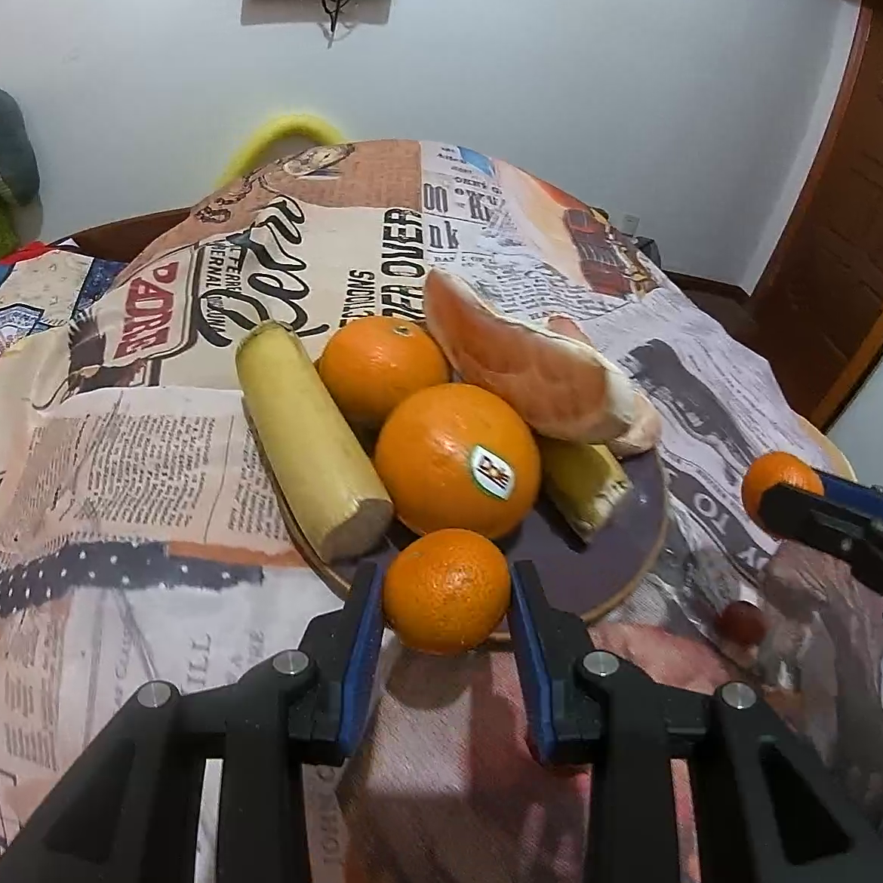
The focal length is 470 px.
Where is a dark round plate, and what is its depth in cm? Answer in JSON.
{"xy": [637, 546], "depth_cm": 19.8}
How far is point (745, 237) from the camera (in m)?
1.72
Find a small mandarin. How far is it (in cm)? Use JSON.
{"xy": [446, 592], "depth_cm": 10.4}
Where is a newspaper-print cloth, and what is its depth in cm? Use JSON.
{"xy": [109, 455], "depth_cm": 18.0}
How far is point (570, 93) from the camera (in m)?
1.13
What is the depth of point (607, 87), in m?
1.12
